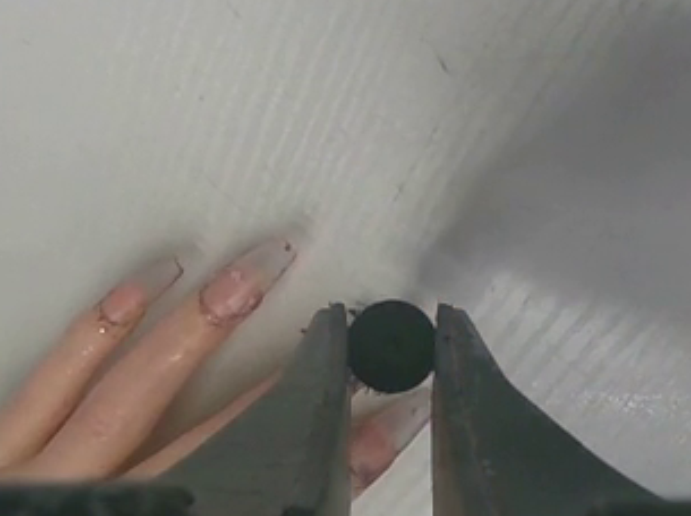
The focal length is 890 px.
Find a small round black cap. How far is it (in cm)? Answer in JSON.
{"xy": [393, 338], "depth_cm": 14.8}
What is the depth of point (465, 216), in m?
0.174
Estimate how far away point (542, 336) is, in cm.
17.6
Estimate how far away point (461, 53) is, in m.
0.164
